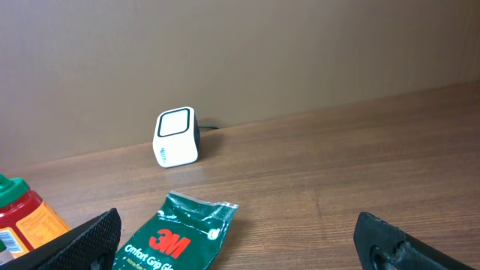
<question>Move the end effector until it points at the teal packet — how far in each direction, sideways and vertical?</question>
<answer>8.0 centimetres left and 18.4 centimetres down</answer>
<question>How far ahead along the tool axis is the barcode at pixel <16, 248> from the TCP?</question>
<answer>approx. 9.8 centimetres</answer>
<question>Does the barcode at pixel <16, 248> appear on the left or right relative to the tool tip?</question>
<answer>left</answer>
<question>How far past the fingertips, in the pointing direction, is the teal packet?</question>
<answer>approx. 15.1 centimetres</answer>
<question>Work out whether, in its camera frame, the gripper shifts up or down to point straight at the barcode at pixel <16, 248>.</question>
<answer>down</answer>
